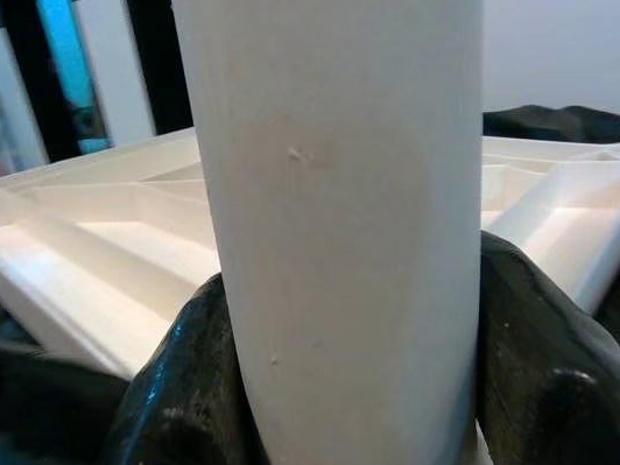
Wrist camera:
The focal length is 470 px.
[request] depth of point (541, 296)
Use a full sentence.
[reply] The distance from the camera to point (541, 296) is 6.3 cm.
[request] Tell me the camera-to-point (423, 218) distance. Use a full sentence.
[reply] Relative to the camera, point (423, 218) sits at a depth of 5.7 cm.
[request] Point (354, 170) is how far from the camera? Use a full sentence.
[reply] Point (354, 170) has a depth from the camera of 5.5 cm.
